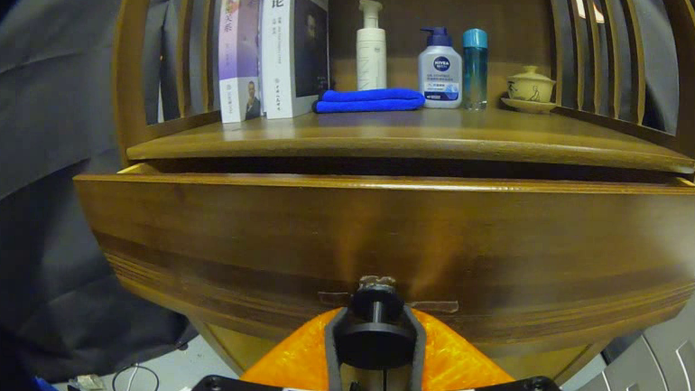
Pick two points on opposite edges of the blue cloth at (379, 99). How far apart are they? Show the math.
True size ≈ 13.1 cm
Opposite edges: (316, 102), (423, 98)
Size in the image = √((423 - 316)² + (102 - 98)²) = 107 px
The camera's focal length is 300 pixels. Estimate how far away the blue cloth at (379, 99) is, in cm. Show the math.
Depth = focal length · true size / size in the image = 300 · 13.1 / 107 = 36.7 cm
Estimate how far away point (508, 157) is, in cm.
16.5
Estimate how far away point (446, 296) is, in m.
0.14
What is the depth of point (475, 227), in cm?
12.4
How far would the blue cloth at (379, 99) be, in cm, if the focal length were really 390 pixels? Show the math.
Depth = focal length · true size / size in the image = 390 · 13.1 / 107 = 47.7 cm
